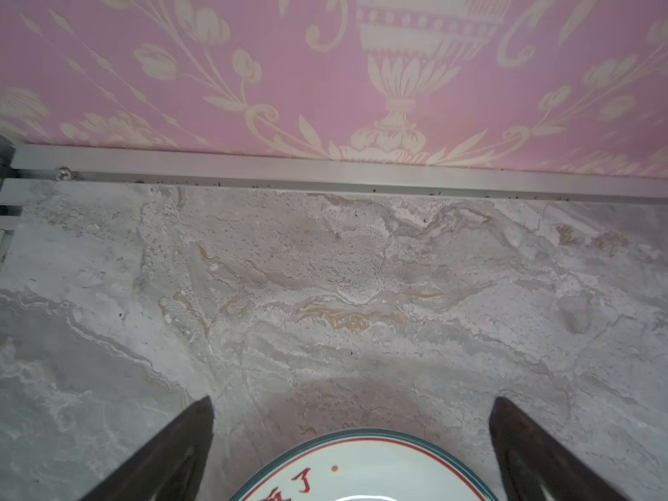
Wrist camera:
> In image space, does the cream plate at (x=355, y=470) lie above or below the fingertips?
Below
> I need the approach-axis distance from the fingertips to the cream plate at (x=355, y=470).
About 3.1 centimeters
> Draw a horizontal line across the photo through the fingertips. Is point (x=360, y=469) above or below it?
Below
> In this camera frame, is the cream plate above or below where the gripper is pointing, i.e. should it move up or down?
Down
